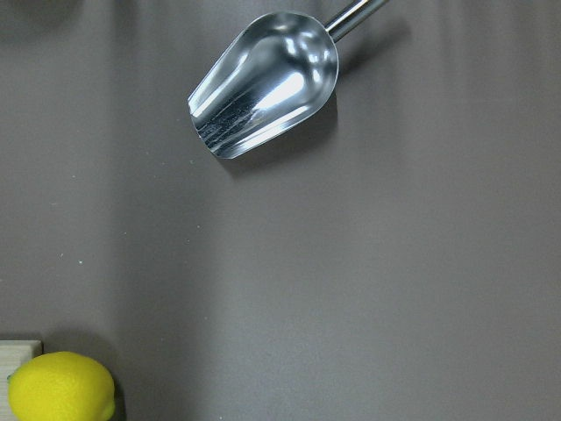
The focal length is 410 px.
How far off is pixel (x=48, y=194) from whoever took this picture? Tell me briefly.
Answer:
About 39.0 centimetres.
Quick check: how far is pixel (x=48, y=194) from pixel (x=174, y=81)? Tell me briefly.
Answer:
I'd say 16.3 centimetres.
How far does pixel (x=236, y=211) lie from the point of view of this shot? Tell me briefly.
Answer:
38.6 centimetres from the camera.
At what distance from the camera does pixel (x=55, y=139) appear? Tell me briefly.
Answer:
About 39.1 centimetres.
